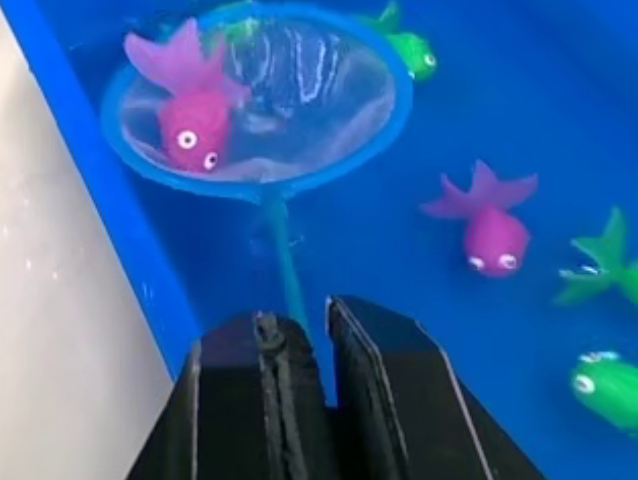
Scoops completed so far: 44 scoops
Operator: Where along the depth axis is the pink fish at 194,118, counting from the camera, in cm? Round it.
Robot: 20
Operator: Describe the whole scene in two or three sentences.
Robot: A black gripper holds the handle of a small blue net over a blue tub of water. A pink toy fish is at the net, while another pink one and several green ones are elsewhere in the tub. A pale surface is visible along the left side.
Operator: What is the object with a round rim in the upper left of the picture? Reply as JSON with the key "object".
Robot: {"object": "small blue net"}
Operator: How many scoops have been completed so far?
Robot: 44 scoops
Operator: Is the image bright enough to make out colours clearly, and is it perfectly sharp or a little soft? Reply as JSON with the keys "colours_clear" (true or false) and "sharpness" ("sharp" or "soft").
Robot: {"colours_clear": true, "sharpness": "soft"}
